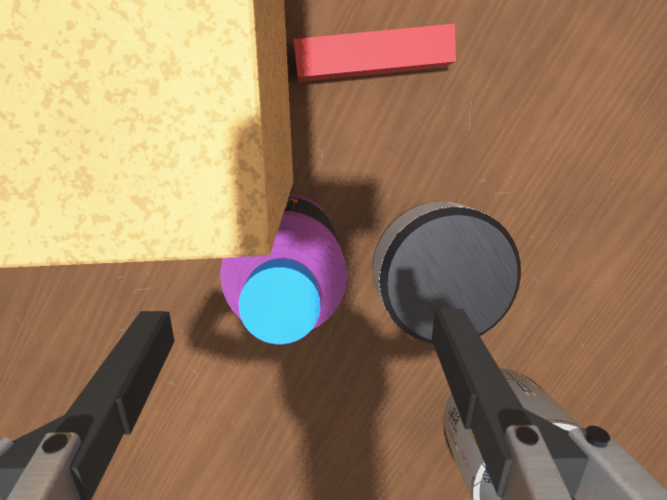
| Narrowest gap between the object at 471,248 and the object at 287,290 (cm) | 2.6 |
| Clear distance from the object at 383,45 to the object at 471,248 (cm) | 7.9 |
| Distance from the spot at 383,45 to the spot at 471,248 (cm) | 12.3 |
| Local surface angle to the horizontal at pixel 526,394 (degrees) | 87 |
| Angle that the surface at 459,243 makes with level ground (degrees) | 0 |
